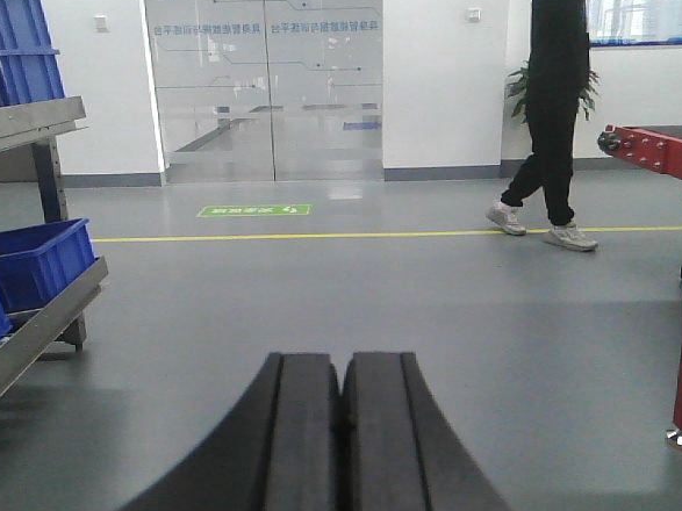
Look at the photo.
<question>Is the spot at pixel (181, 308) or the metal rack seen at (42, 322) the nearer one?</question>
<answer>That would be the metal rack seen at (42, 322).</answer>
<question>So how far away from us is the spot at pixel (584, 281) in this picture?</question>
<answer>It's 255.9 cm away.</answer>
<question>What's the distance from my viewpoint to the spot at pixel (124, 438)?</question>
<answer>160.0 cm from the camera.</answer>
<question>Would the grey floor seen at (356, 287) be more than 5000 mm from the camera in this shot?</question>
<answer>No.</answer>
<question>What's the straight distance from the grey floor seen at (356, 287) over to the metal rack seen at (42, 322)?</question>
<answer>~133.7 cm</answer>
